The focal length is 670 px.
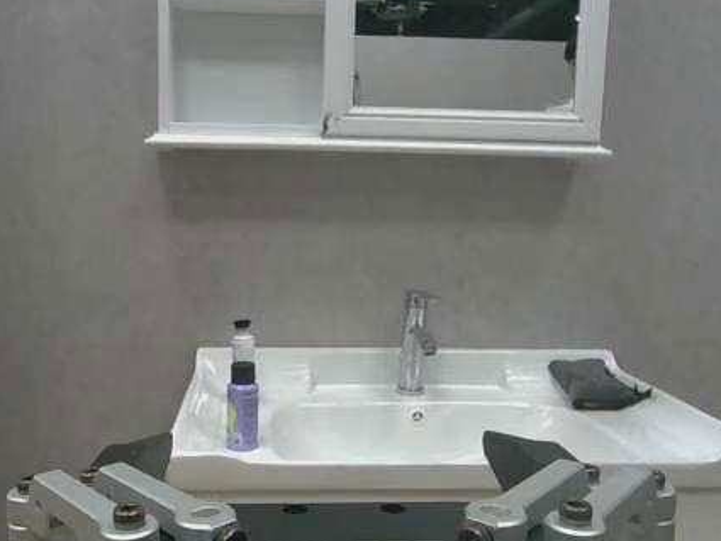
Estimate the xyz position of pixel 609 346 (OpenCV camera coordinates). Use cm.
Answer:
(49.2, 15.3, 138.0)

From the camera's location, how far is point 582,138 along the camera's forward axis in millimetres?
1202

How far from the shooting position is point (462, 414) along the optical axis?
1.217 metres

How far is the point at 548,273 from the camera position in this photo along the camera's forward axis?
1.341m

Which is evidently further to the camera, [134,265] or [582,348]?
[582,348]

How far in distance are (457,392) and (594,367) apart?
0.845 ft

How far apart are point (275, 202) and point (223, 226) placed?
0.108 m

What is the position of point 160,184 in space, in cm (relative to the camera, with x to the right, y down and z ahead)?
(-37.1, -16.0, 121.2)

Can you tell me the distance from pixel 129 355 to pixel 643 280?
3.324 feet

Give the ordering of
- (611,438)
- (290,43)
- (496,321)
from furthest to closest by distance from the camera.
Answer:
(496,321) > (290,43) > (611,438)

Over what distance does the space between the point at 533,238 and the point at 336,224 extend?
0.381m

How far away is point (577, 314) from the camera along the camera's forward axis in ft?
4.464

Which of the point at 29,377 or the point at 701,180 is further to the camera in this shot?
the point at 701,180

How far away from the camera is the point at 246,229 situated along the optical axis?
4.082ft

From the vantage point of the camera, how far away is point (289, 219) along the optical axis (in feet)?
4.110

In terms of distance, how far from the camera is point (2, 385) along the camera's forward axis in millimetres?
1221

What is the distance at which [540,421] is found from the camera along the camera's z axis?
119.8 centimetres

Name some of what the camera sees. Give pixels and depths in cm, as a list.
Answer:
- black cap (243, 373): 88.3 cm
- small purple bottle (243, 407): 90.7 cm
